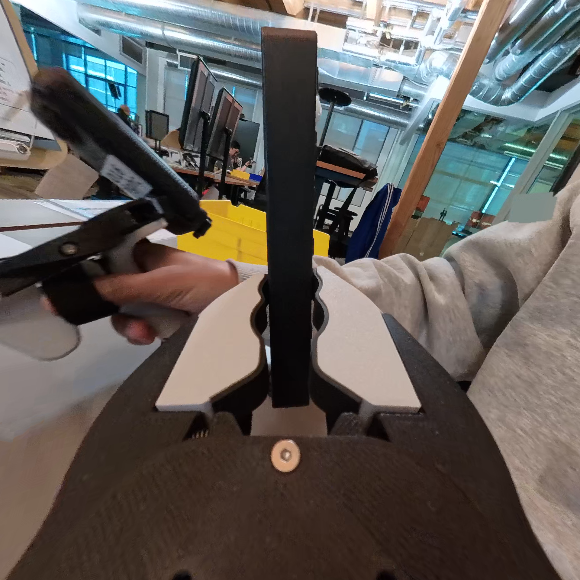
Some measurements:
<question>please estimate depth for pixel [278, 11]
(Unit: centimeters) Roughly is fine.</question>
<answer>427cm</answer>
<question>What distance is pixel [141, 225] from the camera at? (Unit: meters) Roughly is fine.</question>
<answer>0.16m</answer>
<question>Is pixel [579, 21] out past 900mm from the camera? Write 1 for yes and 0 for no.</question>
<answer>1</answer>
